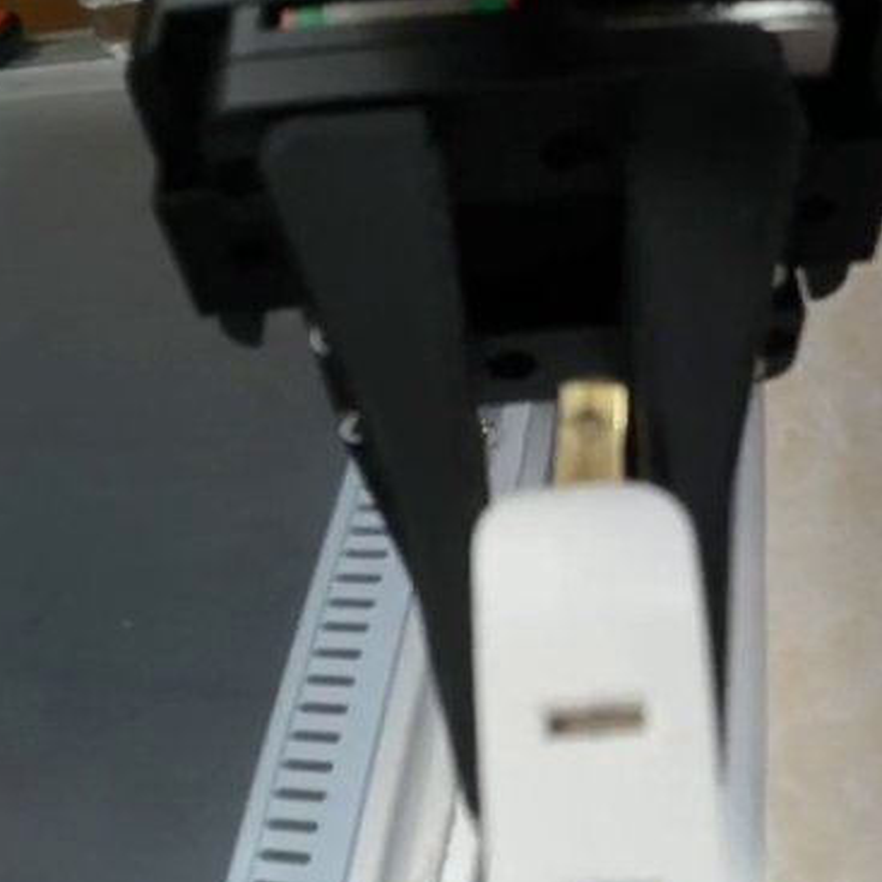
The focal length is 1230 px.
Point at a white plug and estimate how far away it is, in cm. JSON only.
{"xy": [597, 702], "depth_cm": 8.3}
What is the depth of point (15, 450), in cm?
51.3
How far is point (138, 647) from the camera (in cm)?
43.2
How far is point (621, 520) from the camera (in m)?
0.092
